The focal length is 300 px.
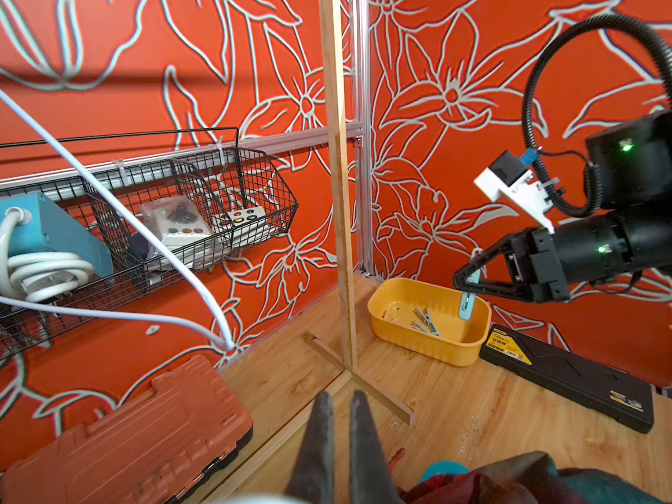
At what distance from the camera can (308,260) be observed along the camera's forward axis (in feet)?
2.561

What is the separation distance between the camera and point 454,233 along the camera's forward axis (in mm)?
738

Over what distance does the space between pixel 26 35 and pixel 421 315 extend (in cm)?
75.6

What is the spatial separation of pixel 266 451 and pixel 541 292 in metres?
0.434

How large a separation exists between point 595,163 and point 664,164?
4.1cm

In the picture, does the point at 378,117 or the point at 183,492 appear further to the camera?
the point at 378,117

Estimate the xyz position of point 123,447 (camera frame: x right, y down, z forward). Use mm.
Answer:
(-296, 254, 435)

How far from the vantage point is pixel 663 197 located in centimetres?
22.9

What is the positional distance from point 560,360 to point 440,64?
602 millimetres

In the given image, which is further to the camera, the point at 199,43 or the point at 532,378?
the point at 532,378

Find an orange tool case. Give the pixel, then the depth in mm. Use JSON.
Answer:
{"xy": [124, 440], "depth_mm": 443}

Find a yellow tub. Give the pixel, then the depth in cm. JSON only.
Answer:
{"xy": [430, 348], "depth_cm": 58.6}

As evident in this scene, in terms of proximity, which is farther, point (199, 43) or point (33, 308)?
point (199, 43)

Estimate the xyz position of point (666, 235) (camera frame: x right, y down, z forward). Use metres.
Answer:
(0.269, -0.013, 0.230)

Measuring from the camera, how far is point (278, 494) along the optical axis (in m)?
0.422

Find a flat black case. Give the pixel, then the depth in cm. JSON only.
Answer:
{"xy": [567, 371], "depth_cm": 51.2}

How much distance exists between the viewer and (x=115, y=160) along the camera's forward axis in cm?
41.9

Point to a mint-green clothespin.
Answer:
(466,303)

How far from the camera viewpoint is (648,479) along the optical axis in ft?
1.278

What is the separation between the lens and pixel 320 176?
73.8 cm

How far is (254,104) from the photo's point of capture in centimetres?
55.6
